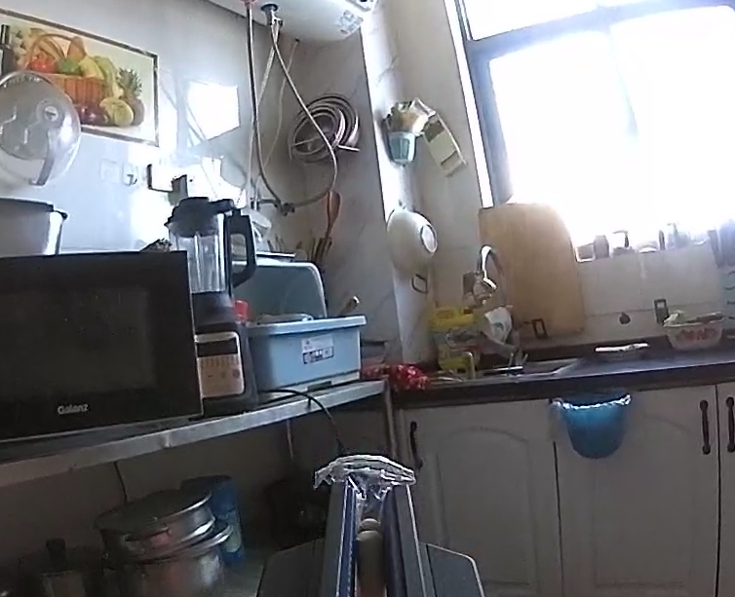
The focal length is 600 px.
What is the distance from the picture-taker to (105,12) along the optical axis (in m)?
1.392

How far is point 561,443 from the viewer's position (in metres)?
1.365

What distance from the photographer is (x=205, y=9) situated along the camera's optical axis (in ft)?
5.669

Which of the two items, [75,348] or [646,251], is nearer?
[75,348]

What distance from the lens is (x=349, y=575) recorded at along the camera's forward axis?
3.39 inches

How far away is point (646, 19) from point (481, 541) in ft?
6.176

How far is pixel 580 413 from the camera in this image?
1.248 metres

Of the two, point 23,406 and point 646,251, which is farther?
point 646,251

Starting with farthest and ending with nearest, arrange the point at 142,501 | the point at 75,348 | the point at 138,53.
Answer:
the point at 138,53
the point at 142,501
the point at 75,348

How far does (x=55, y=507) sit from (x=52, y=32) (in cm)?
112.5

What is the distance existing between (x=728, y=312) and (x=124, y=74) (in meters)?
1.871

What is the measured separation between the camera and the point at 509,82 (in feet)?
7.056

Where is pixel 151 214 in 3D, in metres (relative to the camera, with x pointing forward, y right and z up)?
(1.469, -0.555, 0.224)

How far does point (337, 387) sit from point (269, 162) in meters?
0.822

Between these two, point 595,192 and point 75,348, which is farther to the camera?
point 595,192

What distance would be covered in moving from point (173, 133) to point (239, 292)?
0.512 meters

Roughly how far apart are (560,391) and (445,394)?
308mm

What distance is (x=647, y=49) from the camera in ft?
6.139

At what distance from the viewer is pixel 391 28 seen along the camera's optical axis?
2235 mm

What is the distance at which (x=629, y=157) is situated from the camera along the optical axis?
1.904m

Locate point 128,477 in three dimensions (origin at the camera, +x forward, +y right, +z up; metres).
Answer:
(1.257, -0.554, -0.404)

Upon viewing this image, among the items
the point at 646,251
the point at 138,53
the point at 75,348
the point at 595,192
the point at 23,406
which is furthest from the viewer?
the point at 595,192

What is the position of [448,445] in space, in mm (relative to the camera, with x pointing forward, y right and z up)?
(1522, 213, -382)
